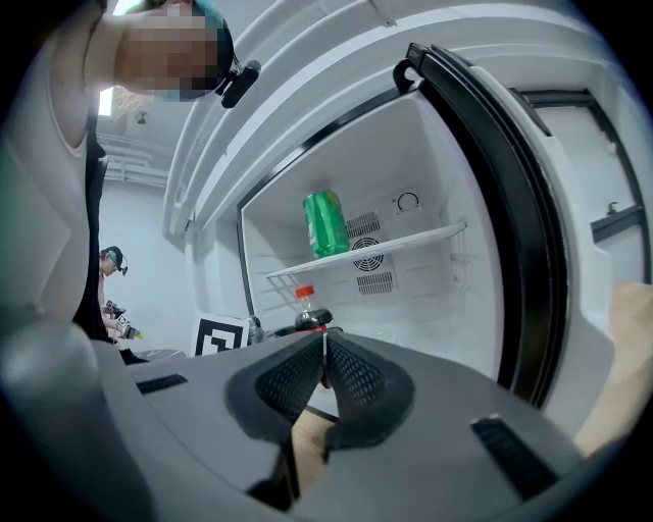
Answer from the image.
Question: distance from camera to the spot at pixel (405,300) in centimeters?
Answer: About 32.0 cm

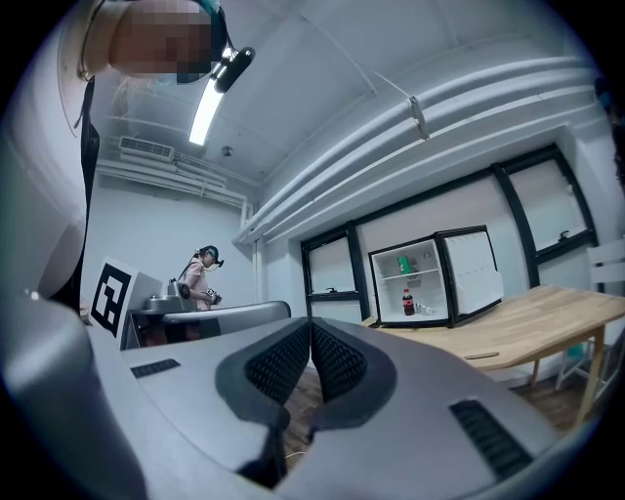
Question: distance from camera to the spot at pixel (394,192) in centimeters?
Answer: About 123.8 cm

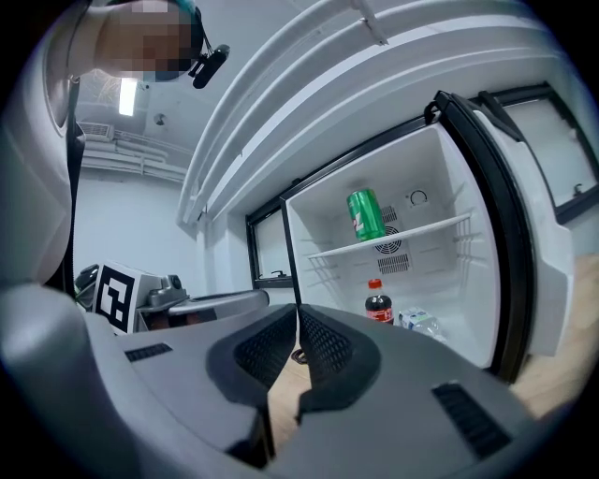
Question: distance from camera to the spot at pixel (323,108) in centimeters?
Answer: About 77.7 cm

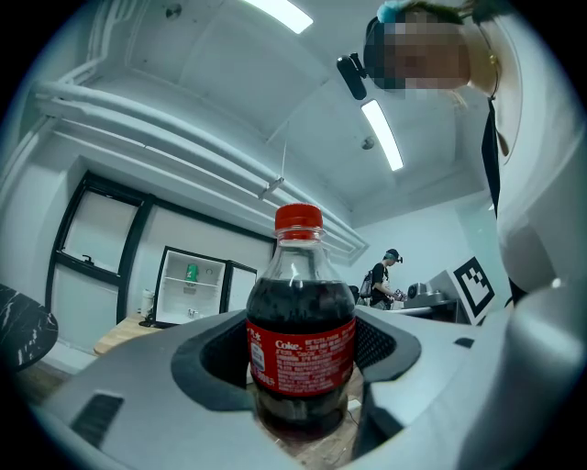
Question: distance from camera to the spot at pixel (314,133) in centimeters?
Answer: About 189.2 cm

